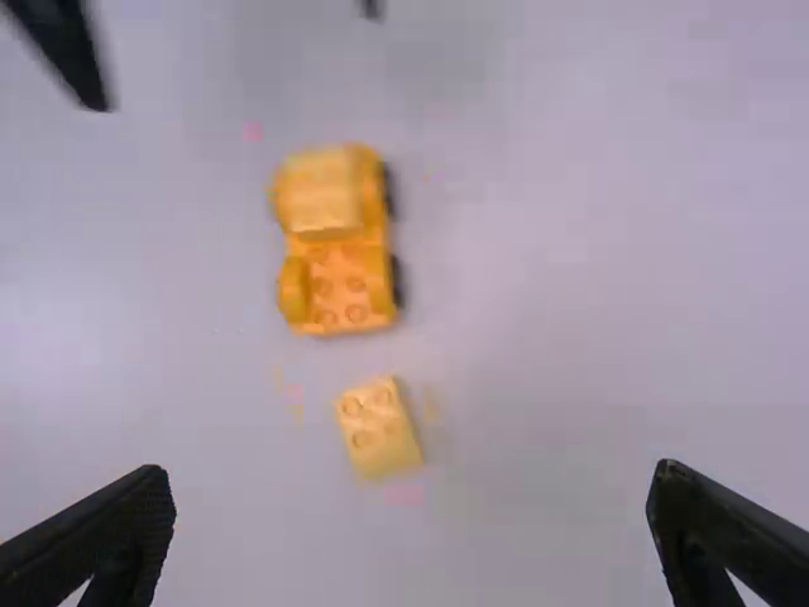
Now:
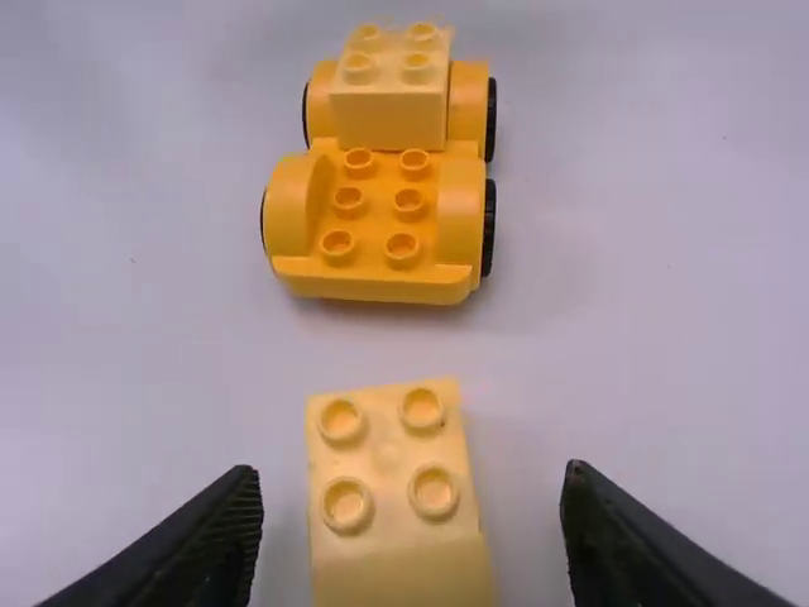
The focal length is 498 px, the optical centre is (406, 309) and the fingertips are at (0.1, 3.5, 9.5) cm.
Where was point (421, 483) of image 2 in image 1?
[387, 425]
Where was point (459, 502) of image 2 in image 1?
[403, 429]
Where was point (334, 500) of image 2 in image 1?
[355, 437]
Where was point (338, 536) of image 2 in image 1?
[359, 449]
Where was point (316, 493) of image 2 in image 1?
[348, 437]
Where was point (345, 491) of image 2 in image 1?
[359, 433]
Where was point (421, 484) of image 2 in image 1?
[387, 426]
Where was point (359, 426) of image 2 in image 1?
[359, 408]
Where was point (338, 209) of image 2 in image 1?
[317, 292]
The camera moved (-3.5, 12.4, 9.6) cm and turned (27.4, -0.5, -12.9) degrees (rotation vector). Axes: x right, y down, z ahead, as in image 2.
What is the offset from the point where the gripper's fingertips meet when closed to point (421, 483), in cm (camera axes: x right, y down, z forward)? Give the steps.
Match in image 1: (387, 425)
Lens distortion: small
With the camera's turn undone = (387, 425) rotated by (-27.4, 0.5, 12.9) degrees = (322, 722)
Disparity in y = 722 - 483 = 239 px
Pixels from centre = 722 - 309 = 413 px
Depth = (focal length × move down - pixels from centre × move ahead) / disparity = (498 × 12.4 - 413 × 9.6) / 239 = (6175.2 - 3964.8) / 239 = 2210.4 / 239 = 9.2 cm
Right of the camera = (x - centre x) × depth / focal length = (421 - 406) × 9.2 / 498 = 0.3 cm
Down from the camera = (y - centre y) × depth / focal length = (483 - 309) × 9.2 / 498 = 3.2 cm
From the fingertips = (right, down, depth) - fingertips = (0.3, 3.2, 9.2) - (0.1, 3.5, 9.5) = (0.2, -0.3, -0.3) cm
Between the fingers? yes
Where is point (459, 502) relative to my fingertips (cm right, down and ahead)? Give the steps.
Match in image 1: (403, 429)
Lens distortion: small
With the camera's turn undone = (403, 429) rotated by (-27.4, 0.5, 12.9) degrees = (341, 734)
Disparity in y = 734 - 502 = 232 px
Pixels from centre = 734 - 309 = 425 px
Depth = (focal length × move down - pixels from centre × move ahead) / disparity = (498 × 12.4 - 425 × 9.6) / 232 = (6175.2 - 4080) / 232 = 2095.2 / 232 = 9.0 cm
Right of the camera = (x - centre x) × depth / focal length = (459 - 406) × 9.0 / 498 = 1.0 cm
Down from the camera = (y - centre y) × depth / focal length = (502 - 309) × 9.0 / 498 = 3.5 cm
From the fingertips = (right, down, depth) - fingertips = (1.0, 3.5, 9.0) - (0.1, 3.5, 9.5) = (0.9, 0.0, -0.5) cm
Between the fingers? yes
